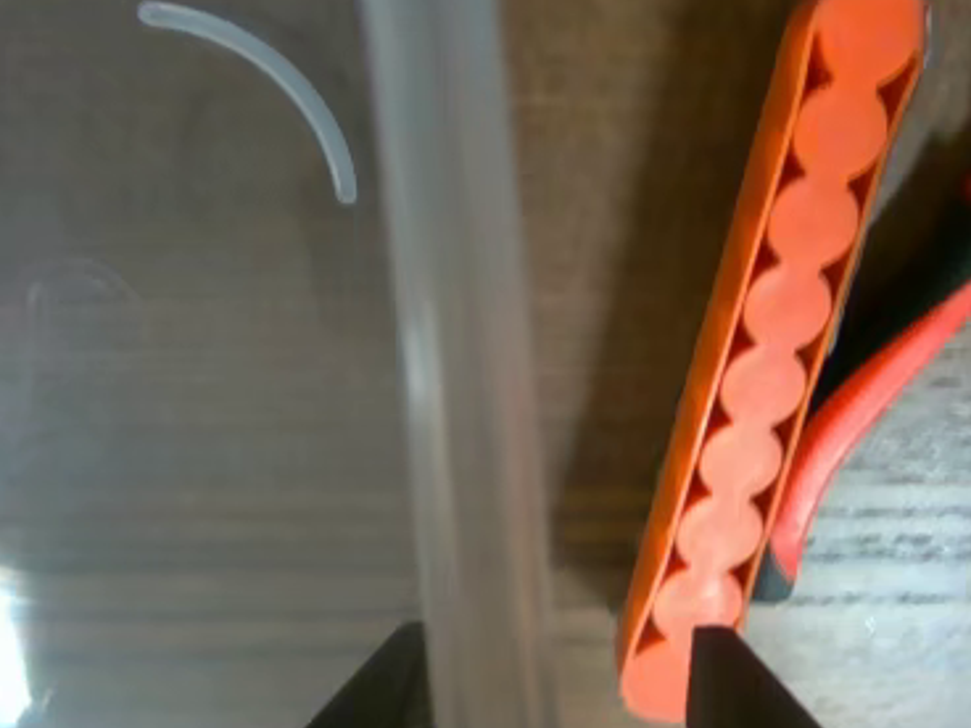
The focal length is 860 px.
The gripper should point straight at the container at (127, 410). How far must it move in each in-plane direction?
7.3 centimetres left; 0.1 centimetres up.
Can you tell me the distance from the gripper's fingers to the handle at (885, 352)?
~7.7 centimetres.
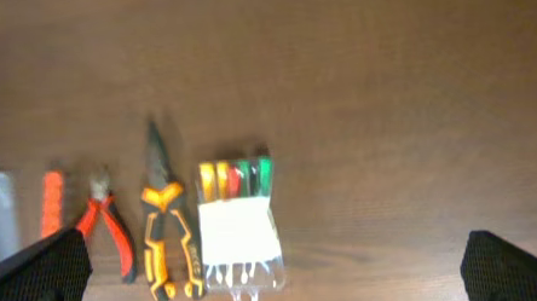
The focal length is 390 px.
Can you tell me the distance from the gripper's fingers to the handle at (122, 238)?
~32.1 centimetres.
